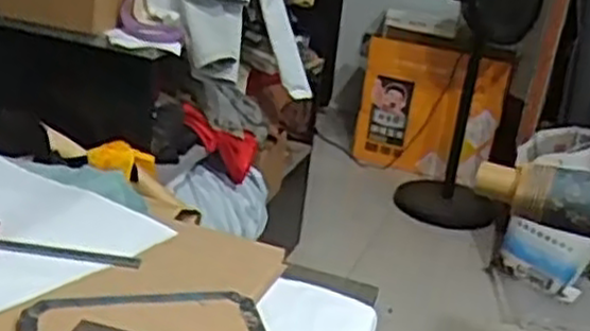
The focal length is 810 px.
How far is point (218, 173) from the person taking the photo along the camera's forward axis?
5.360ft

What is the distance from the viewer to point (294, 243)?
236.1cm

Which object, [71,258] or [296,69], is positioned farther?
[296,69]

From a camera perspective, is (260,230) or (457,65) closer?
(260,230)

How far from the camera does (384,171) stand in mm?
2948

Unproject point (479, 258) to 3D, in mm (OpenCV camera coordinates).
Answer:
(566, 286, 2484)

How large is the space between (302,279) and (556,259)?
60.80 inches

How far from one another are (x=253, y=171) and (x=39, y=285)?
1.042m

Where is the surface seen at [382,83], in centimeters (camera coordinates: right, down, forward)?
(31.3, -29.4, 289.7)

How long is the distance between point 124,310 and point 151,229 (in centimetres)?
19.6

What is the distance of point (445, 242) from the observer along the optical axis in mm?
2574

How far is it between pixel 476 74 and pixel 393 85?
11.78 inches

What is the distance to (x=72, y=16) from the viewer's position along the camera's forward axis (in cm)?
130.1

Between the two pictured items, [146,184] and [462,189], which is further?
[462,189]

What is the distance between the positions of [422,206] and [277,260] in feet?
6.299

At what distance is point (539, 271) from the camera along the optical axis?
2.196m

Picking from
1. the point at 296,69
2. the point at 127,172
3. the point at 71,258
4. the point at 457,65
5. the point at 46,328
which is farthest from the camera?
the point at 457,65

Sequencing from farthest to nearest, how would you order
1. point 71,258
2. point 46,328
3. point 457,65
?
point 457,65 → point 71,258 → point 46,328

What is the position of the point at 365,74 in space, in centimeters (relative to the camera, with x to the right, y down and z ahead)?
(24.9, -32.0, 285.5)

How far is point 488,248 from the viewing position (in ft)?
8.278

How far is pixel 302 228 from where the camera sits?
2420 millimetres

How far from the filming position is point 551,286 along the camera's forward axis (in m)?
2.173

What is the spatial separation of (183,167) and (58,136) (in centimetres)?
27.9
